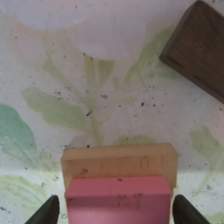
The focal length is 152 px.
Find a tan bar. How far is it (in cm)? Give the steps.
Position in the image: (118, 161)
Edge pixels: (61, 166), (177, 166)
Apparent span = 177 - 61 = 116 px
True span ≈ 7.4 cm
Distance = focal length · true span / apparent span = 152 · 7.4 / 116 = 9.7 cm
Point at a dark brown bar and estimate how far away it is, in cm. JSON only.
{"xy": [220, 56], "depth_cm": 8.0}
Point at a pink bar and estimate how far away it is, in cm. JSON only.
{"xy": [118, 206], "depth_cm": 8.7}
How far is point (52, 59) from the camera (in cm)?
9.5
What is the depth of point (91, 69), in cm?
9.6
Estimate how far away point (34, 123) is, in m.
0.106
